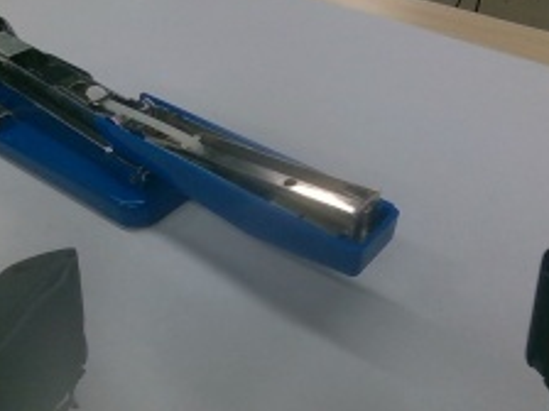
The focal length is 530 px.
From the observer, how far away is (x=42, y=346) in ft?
0.240

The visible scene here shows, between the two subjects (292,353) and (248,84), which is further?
(248,84)

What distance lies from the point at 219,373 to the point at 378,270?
68 millimetres

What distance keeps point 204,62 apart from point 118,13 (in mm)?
91

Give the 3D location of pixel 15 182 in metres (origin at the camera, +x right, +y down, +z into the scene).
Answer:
(-0.107, -0.010, 0.218)

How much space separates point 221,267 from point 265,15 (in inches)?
8.58

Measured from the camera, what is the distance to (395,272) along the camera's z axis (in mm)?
186

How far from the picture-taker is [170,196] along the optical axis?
202 mm

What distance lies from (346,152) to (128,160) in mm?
96

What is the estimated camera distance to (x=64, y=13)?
1.139ft

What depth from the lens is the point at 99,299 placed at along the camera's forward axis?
17.4 cm

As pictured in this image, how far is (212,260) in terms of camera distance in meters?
0.188

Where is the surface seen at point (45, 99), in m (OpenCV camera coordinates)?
(-0.096, -0.045, 0.223)

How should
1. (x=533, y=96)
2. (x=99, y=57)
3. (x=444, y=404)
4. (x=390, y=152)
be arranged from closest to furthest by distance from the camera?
(x=444, y=404) → (x=390, y=152) → (x=533, y=96) → (x=99, y=57)

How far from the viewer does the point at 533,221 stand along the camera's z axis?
0.683 ft

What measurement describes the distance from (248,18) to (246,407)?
265 millimetres

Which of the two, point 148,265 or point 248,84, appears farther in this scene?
point 248,84

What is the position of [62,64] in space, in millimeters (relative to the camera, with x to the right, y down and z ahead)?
(-91, -60, 229)

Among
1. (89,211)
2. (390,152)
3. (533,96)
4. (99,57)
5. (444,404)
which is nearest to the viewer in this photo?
(444,404)

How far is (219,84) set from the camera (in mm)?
282

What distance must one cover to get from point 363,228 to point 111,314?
85 mm

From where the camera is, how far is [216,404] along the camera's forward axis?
147mm
